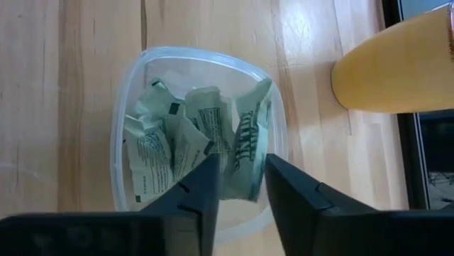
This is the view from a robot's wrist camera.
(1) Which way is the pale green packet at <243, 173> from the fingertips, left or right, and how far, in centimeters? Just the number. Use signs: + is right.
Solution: -0.2
